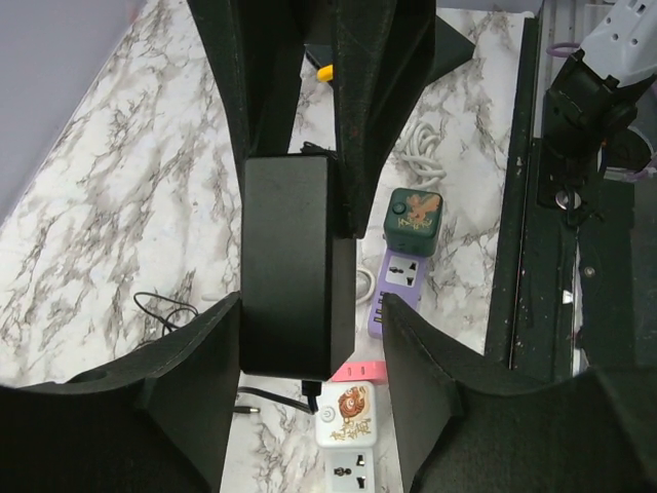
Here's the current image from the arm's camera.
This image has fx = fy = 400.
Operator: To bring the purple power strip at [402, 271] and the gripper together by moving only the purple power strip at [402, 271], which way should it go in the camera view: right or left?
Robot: left
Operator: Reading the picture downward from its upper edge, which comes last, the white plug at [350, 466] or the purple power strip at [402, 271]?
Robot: the white plug
